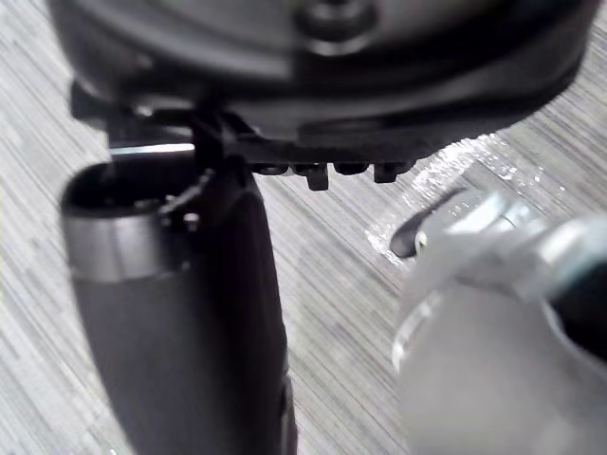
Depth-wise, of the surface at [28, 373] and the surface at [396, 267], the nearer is the surface at [396, 267].
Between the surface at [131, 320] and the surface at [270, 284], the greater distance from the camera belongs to the surface at [270, 284].
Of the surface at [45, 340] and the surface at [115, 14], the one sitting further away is the surface at [45, 340].
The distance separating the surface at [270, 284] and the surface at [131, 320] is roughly 0.030 m.
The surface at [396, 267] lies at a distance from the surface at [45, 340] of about 1.047 m.
